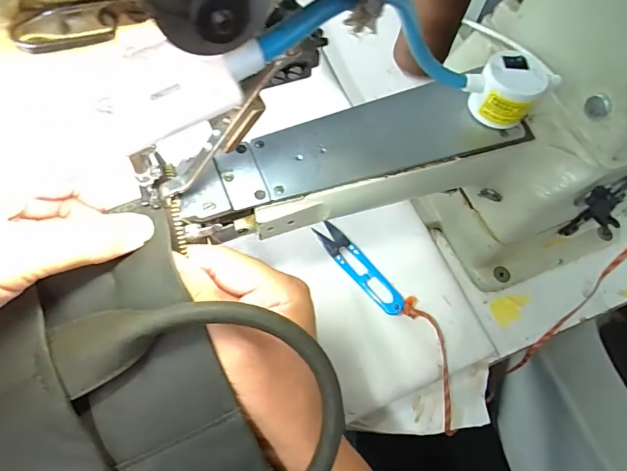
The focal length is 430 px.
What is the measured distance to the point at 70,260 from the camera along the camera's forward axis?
182 mm

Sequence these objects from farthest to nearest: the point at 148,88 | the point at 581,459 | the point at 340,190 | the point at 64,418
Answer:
the point at 581,459 > the point at 340,190 > the point at 64,418 > the point at 148,88

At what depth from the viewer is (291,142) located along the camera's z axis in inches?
9.97

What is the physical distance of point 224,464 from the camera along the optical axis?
201 millimetres

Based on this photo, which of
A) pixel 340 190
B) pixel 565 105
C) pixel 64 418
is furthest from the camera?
pixel 565 105

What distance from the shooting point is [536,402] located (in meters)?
0.615

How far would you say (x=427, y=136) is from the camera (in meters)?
0.264

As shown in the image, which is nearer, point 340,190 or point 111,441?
point 111,441

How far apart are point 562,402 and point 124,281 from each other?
1.927 ft

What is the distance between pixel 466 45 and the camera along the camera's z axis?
0.326m

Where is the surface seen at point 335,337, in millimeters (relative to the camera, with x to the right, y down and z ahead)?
(18, 84, 349)

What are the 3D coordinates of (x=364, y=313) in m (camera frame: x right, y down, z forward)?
(0.042, 0.064, 0.351)

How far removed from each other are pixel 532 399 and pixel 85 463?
0.615m

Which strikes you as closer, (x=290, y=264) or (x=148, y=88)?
(x=148, y=88)

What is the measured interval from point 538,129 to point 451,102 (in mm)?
58

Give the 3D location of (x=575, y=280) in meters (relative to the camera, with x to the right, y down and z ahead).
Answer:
(0.247, 0.042, 0.403)

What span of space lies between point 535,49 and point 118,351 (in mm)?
307

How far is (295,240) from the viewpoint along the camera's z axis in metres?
0.374

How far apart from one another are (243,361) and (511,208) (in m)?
0.226

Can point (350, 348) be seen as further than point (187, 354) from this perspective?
Yes

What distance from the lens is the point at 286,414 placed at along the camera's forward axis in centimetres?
21.5

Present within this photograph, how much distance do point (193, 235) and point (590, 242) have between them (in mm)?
373

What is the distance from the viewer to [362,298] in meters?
0.356
